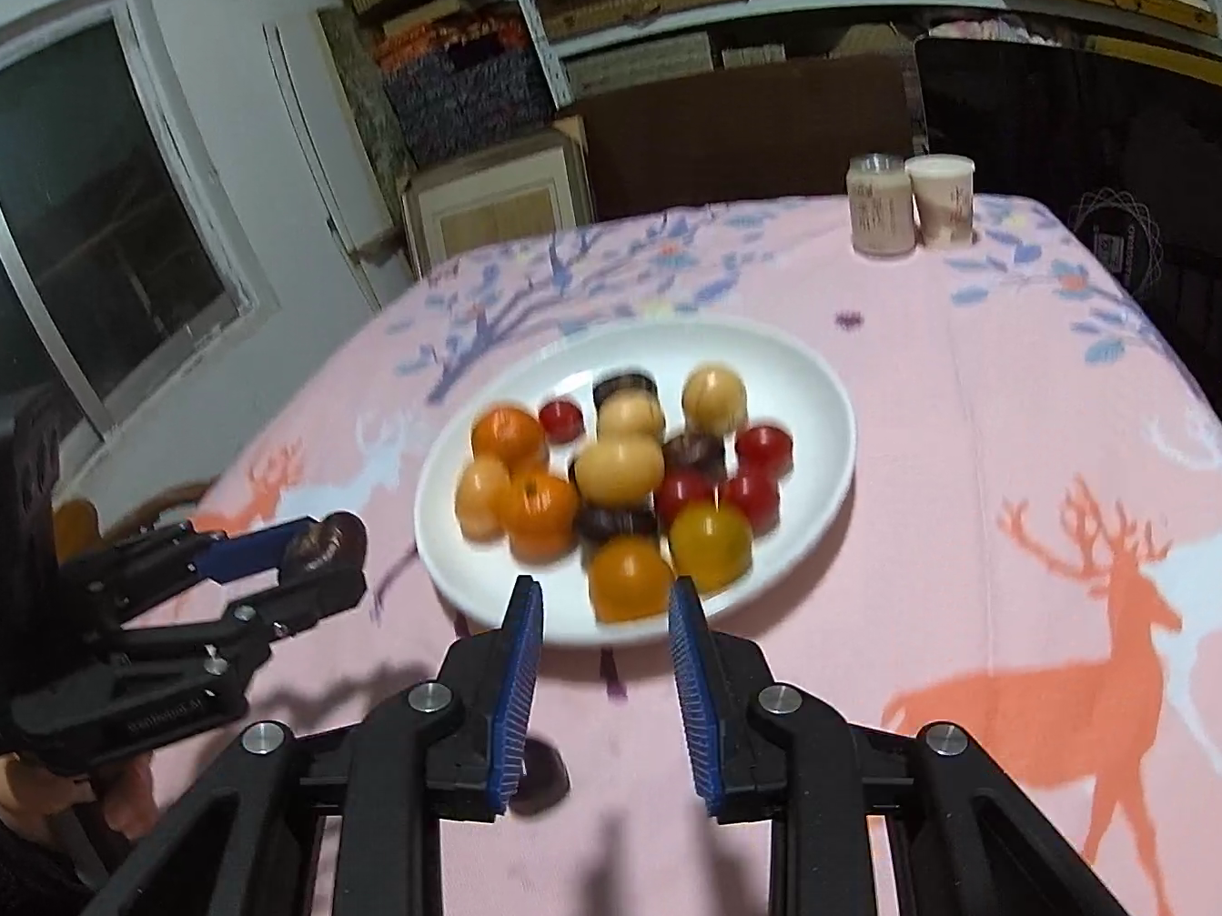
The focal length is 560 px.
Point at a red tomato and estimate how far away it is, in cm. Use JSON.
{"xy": [752, 490], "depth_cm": 25.9}
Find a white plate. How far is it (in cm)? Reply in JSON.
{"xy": [792, 387], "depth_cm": 33.0}
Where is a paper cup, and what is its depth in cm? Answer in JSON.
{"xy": [939, 178], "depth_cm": 40.5}
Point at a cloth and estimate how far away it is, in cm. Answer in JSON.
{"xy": [1010, 433], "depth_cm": 26.9}
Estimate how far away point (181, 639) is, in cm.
13.1
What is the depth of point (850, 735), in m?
0.070
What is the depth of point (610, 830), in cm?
18.5
